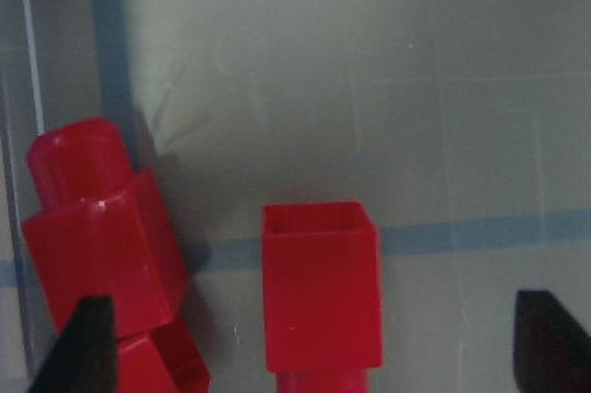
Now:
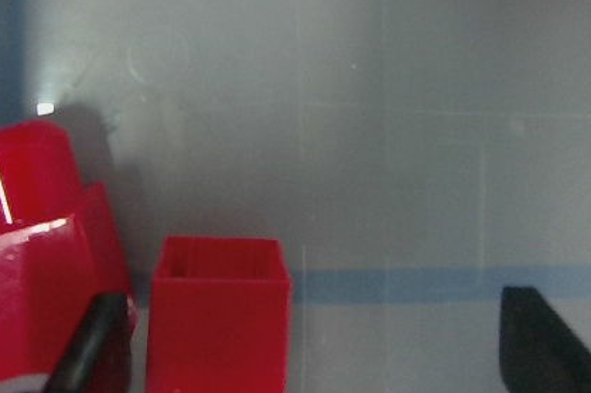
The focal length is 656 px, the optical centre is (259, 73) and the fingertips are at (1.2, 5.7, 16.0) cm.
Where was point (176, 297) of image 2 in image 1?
[280, 249]
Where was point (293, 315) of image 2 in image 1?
[380, 260]
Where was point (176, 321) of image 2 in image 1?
[283, 268]
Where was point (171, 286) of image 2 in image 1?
[276, 240]
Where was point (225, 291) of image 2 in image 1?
[322, 242]
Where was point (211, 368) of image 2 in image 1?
[316, 306]
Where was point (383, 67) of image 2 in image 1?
[436, 43]
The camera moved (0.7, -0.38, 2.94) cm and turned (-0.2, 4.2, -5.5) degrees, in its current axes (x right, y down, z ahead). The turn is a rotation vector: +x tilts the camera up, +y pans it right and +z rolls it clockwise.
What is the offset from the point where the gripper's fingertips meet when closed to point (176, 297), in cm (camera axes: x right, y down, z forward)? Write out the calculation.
Match in image 1: (280, 249)
Lens distortion: small
Corrected for the turn = (280, 249) rotated by (0.2, -4.2, 5.5) degrees = (215, 246)
Shift in y = 246 - 297 = -51 px
Pixels from centre = 246 - 73 = 173 px
Depth = (focal length * move down - pixels from centre * move ahead) / shift = (656 * (-0.38) - 173 * 2.94) / (-51) = (-249.28 - 508.62) / (-51) = -757.9 / (-51) = 14.9 cm
Right of the camera = (x - centre x) * depth / focal length = (176 - 259) * 14.9 / 656 = -1.9 cm
Down from the camera = (y - centre y) * depth / focal length = (297 - 73) * 14.9 / 656 = 5.1 cm
From the fingertips = (right, down, depth) - fingertips = (-1.9, 5.1, 14.9) - (1.2, 5.7, 16.0) = (-3.1, -0.6, -1.1) cm
Is that point where the fingertips would close? maybe
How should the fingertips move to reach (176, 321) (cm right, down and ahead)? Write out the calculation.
Match in image 1: (283, 268)
Lens distortion: small
Corrected for the turn = (283, 268) rotated by (0.2, -4.2, 5.5) degrees = (216, 265)
Shift in y = 265 - 321 = -56 px
Pixels from centre = 265 - 73 = 192 px
Depth = (focal length * move down - pixels from centre * move ahead) / shift = (656 * (-0.38) - 192 * 2.94) / (-56) = (-249.28 - 564.48) / (-56) = -813.76 / (-56) = 14.5 cm
Right of the camera = (x - centre x) * depth / focal length = (176 - 259) * 14.5 / 656 = -1.8 cm
Down from the camera = (y - centre y) * depth / focal length = (321 - 73) * 14.5 / 656 = 5.5 cm
From the fingertips = (right, down, depth) - fingertips = (-1.8, 5.5, 14.5) - (1.2, 5.7, 16.0) = (-3.0, -0.2, -1.5) cm
Is that point where the fingertips would close? maybe
